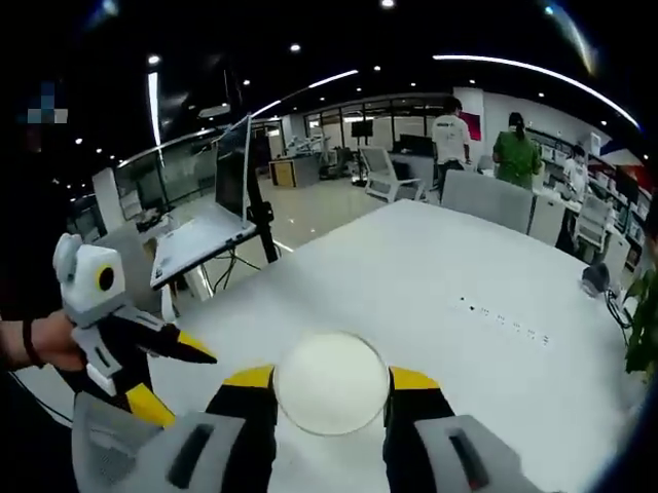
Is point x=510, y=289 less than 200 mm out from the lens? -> no
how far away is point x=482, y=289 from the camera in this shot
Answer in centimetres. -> About 42.7 cm.
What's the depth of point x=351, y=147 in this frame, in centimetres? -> Looks like 528.6 cm.
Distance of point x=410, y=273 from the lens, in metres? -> The camera is 0.516 m from point x=410, y=273.
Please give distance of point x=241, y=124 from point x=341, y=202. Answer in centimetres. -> Roughly 317.3 cm.
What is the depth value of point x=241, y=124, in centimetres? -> 37.7 cm.
